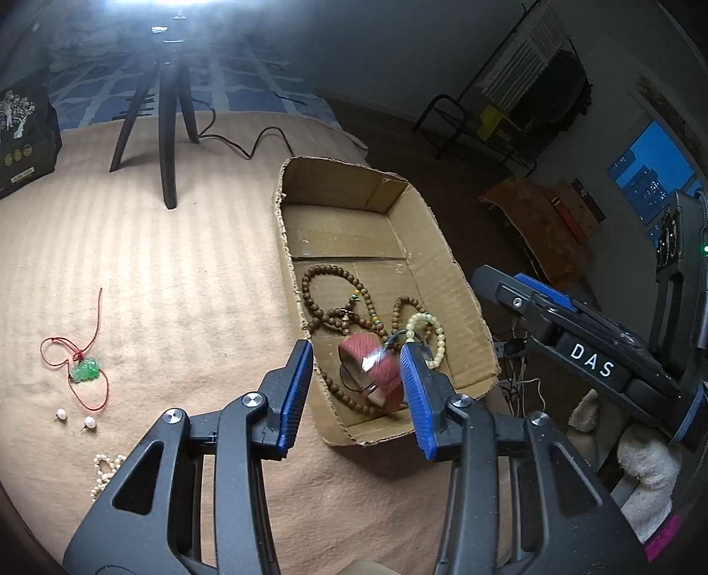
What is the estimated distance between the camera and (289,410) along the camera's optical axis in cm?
7.7

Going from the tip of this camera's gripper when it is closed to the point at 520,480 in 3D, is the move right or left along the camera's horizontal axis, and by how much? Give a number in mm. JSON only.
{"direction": "right", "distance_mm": 47}

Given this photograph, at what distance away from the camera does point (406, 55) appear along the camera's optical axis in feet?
4.140

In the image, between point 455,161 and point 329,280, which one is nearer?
point 329,280

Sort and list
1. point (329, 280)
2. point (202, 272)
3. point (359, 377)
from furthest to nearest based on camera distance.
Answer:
1. point (329, 280)
2. point (202, 272)
3. point (359, 377)

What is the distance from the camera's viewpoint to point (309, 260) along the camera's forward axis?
268mm

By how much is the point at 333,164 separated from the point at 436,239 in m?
0.141

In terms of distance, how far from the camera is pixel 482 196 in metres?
1.433

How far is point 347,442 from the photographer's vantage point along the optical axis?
0.491ft

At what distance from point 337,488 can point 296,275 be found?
192 mm

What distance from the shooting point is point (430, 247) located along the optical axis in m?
0.306

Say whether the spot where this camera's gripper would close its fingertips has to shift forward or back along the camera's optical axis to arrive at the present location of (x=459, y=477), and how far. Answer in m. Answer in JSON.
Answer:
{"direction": "back", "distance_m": 0.082}

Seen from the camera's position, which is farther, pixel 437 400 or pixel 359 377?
pixel 359 377

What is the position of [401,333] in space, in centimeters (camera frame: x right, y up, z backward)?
(4.4, -5.1, -24.8)

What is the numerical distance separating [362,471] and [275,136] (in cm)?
45.0

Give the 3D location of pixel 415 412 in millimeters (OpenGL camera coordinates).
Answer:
(21, -45, -83)

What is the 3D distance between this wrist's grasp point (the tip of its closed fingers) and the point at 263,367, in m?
0.105

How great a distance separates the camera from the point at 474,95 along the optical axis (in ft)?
4.579

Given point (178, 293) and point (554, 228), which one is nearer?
point (178, 293)

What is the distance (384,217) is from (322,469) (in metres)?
0.304

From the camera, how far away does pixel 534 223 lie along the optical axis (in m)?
1.223

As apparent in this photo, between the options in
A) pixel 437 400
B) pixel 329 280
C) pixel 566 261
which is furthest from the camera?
pixel 566 261

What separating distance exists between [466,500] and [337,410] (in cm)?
17.5

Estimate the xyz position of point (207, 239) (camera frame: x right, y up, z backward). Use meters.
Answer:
(-0.144, 0.039, -0.237)

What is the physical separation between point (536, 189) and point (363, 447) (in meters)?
1.731

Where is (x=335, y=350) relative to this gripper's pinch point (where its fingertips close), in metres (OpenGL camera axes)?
(-0.016, -0.026, -0.098)

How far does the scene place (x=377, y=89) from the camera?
4.801 feet
